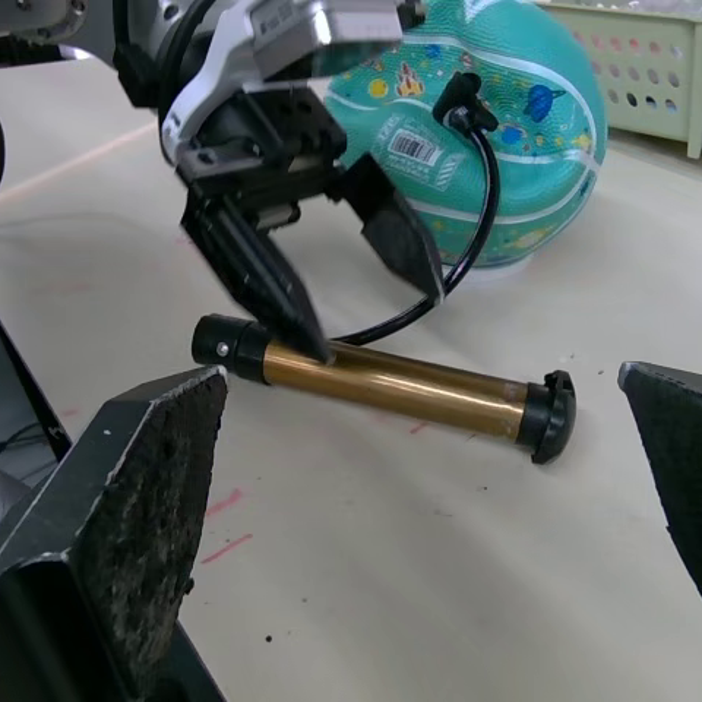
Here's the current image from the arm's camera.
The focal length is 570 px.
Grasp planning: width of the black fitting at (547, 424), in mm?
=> 22mm
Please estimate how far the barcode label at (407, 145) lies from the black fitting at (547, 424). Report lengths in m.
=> 0.172m
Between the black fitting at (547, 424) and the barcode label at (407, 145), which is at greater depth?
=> the barcode label
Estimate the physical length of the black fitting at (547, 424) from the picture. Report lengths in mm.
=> 44mm
